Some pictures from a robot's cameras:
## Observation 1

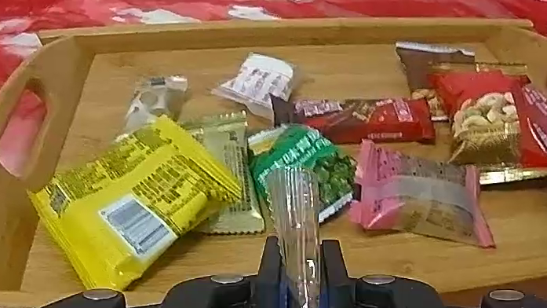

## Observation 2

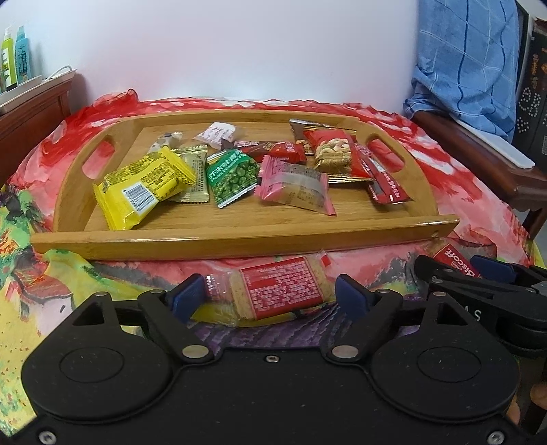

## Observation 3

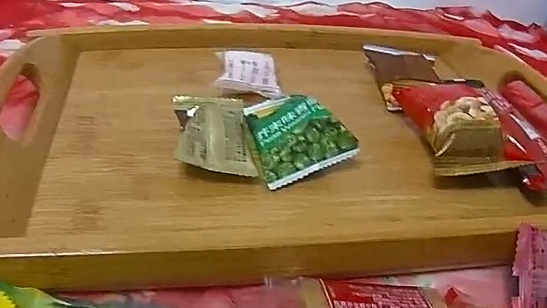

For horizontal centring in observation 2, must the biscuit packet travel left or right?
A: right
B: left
A

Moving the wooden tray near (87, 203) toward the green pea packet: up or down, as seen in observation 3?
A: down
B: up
B

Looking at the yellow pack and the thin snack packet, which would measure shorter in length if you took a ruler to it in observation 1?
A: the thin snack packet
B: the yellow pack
A

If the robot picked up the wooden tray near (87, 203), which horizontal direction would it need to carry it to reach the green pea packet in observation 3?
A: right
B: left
A

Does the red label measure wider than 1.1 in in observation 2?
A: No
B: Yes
B

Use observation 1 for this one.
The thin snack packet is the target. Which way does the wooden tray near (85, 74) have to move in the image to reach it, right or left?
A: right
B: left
A

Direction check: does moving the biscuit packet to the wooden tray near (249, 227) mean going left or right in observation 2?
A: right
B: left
A

